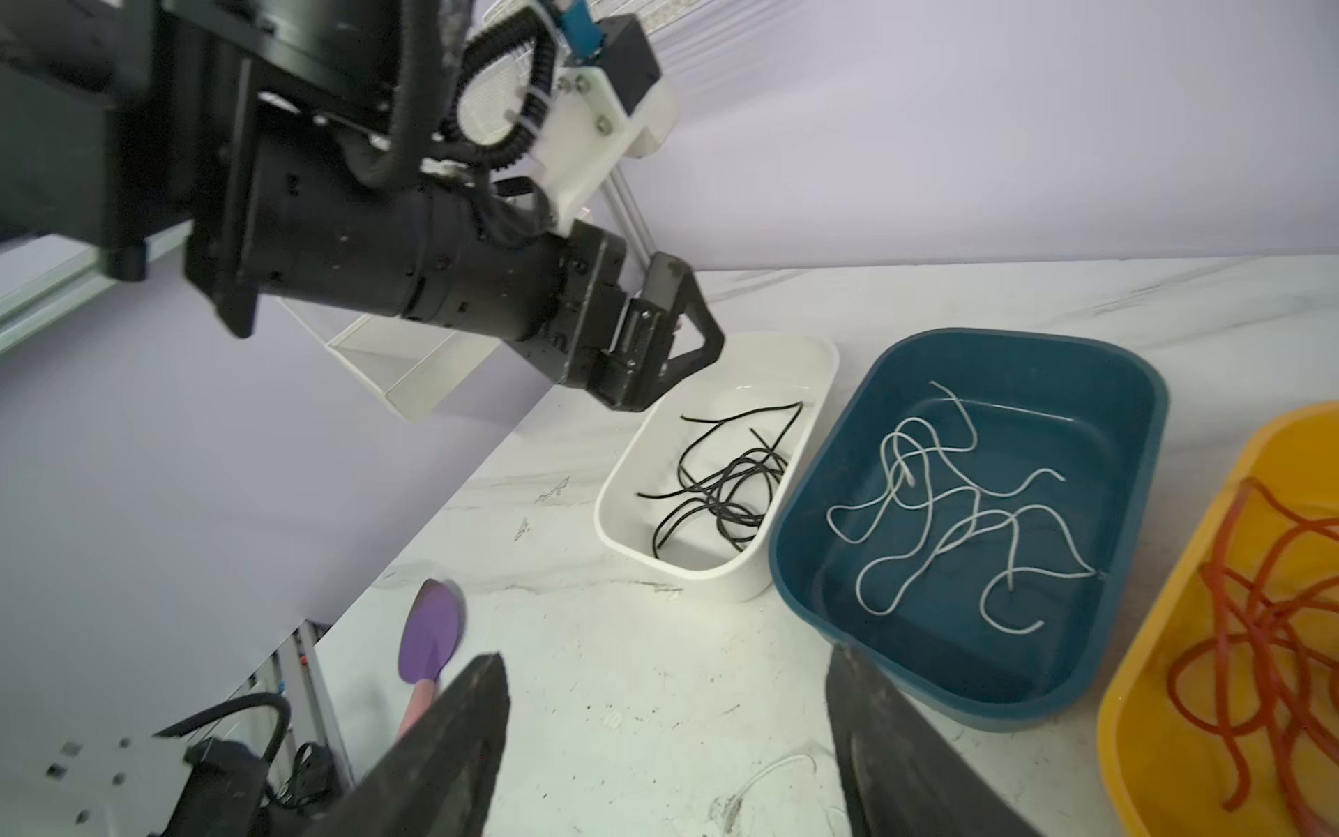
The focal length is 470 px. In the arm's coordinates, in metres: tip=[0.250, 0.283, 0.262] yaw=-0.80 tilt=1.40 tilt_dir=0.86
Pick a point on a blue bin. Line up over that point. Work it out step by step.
Blue bin: pixel (1062, 399)
Where the gripper would land: below the image
Offset right in the image ≈ 0.215 m
Offset up in the image ≈ 0.219 m
Image right, in the arm's axes = (cos(yaw), sin(yaw)) = (cos(-0.80), sin(-0.80)) = (0.697, -0.717)
Image up, in the arm's axes = (-sin(yaw), cos(yaw)) = (0.717, 0.697)
Move = offset right × image right + offset up × image up = 0.215 × (0.697, -0.717) + 0.219 × (0.717, 0.697) = (0.307, -0.002) m
Goal = tip + move = (0.250, 0.283) + (0.307, -0.002) = (0.557, 0.281) m
Length of the move = √(0.307² + (-0.002)²) = 0.307 m
Lined up before the move (within 0.02 m)? 0.307 ≥ 0.02, so no
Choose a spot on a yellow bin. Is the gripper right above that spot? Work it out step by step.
Yellow bin: pixel (1169, 774)
Where the gripper would land: below the image
Offset right in the image ≈ 0.140 m
Offset up in the image ≈ 0.025 m
Image right, in the arm's axes = (cos(yaw), sin(yaw)) = (cos(-0.80), sin(-0.80)) = (0.697, -0.717)
Image up, in the arm's axes = (-sin(yaw), cos(yaw)) = (0.717, 0.697)
Move = offset right × image right + offset up × image up = 0.140 × (0.697, -0.717) + 0.025 × (0.717, 0.697) = (0.116, -0.083) m
Goal = tip + move = (0.250, 0.283) + (0.116, -0.083) = (0.366, 0.200) m
Length of the move = √(0.116² + (-0.083)²) = 0.143 m
Lined up (within 0.02 m)? 0.143 ≥ 0.02, so no
